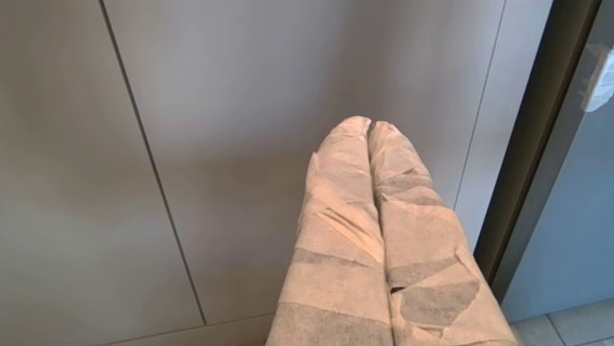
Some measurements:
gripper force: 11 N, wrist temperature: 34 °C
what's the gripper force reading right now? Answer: 11 N
Find the distance between the cabinet doors at pixel column 125, row 72 and pixel column 15, row 160. Answer in metres. Answer: 0.183 m
Where along the depth axis is pixel column 506, row 214, counting from the camera (metres)? Answer: 0.951 m
Can you tell if the cabinet doors at pixel column 125, row 72 is closer to the camera than pixel column 229, row 287? Answer: yes
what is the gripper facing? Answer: flat grey panels, like cabinet doors
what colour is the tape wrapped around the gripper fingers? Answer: beige
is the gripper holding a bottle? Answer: no, there's no bottle in the gripper.
